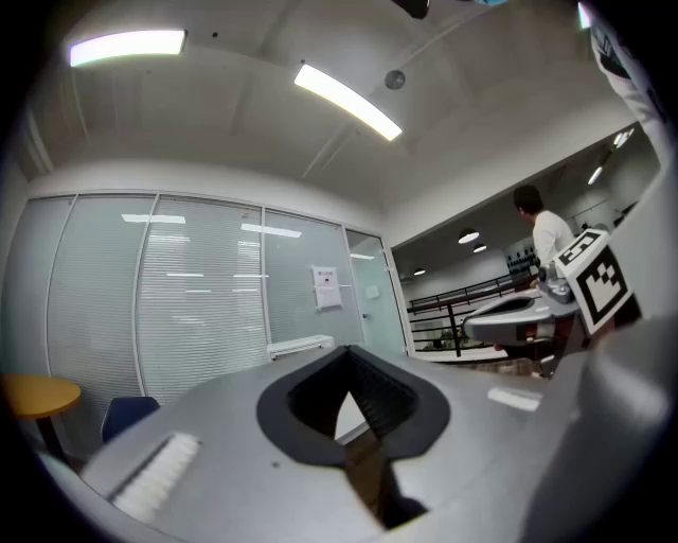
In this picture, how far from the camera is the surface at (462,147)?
167 cm
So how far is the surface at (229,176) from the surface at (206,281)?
117 cm
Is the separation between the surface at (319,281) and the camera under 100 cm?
no
